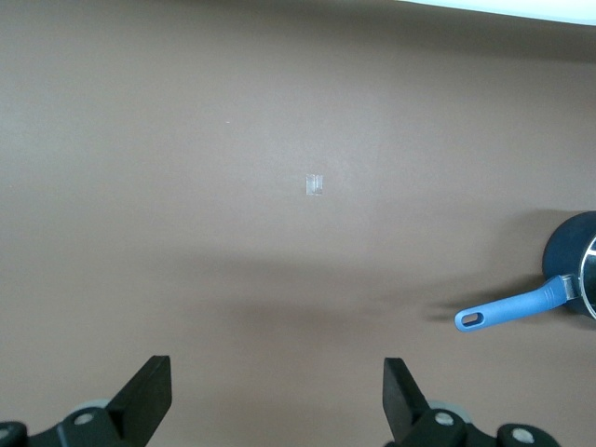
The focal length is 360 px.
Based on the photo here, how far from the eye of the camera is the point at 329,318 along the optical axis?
1.822ft

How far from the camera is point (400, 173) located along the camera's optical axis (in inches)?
21.23

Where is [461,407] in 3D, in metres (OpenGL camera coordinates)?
(0.252, -0.282, -0.561)

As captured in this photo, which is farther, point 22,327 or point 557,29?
point 22,327

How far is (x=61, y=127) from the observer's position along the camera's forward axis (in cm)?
54.3

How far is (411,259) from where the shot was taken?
21.55 inches

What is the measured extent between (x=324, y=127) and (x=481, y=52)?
0.255 meters

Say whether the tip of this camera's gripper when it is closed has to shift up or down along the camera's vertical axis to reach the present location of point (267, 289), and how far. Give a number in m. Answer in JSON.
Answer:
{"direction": "down", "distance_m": 0.032}

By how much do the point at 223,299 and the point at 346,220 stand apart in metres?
0.224

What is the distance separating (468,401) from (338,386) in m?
0.206

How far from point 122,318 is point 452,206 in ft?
1.758

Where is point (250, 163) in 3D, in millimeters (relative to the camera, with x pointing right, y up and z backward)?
(-75, 96, -542)

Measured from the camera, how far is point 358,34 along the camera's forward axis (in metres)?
0.527

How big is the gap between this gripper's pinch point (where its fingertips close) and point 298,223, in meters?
0.389

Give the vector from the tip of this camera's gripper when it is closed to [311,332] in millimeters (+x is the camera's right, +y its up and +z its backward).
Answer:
(27, -100, -393)

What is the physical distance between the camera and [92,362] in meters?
0.567

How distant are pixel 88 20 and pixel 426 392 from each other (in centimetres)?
76.3

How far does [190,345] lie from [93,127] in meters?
0.365

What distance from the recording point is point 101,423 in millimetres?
102

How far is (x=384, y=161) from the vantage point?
1.767 ft

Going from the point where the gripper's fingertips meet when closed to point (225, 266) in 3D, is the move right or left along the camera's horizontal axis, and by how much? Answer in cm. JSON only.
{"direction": "left", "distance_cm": 10.5}

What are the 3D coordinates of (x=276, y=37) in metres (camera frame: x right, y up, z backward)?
(-0.037, 0.280, -0.529)

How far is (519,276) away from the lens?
1.792 ft
